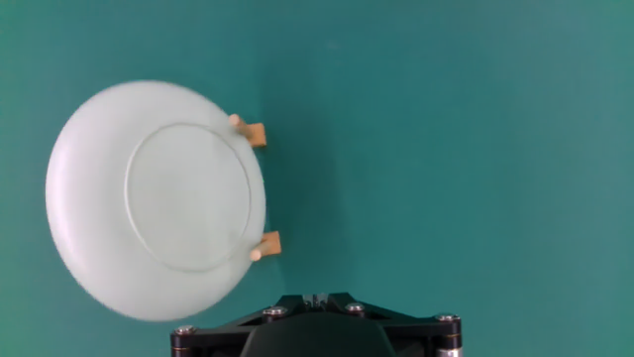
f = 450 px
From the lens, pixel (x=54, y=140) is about 45.9 cm away.
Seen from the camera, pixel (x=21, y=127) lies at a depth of 45.9 cm.
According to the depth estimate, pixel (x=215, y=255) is 34.3 cm from the camera.
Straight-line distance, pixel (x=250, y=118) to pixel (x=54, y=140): 20.1 cm.
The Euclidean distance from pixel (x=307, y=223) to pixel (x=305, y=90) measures 13.6 cm.
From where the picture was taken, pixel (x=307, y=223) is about 45.6 cm away.
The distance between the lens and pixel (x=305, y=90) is 45.8 cm.
